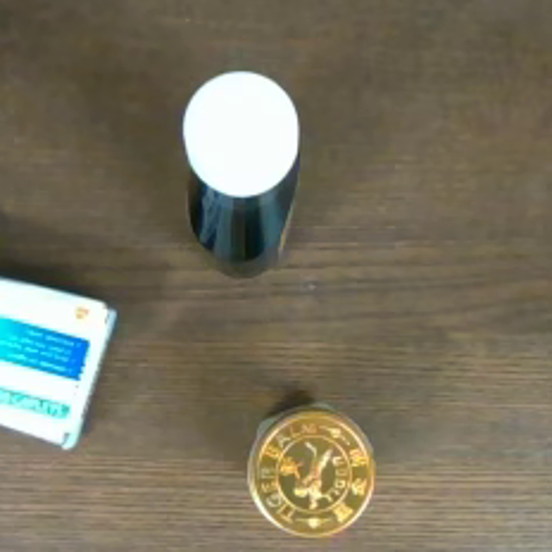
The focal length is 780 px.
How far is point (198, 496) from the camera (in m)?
0.29
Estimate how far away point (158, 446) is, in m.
0.29
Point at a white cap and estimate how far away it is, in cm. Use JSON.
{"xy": [241, 115], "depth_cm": 20.1}
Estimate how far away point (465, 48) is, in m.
0.33
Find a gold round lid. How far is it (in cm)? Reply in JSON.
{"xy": [310, 455], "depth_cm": 24.3}
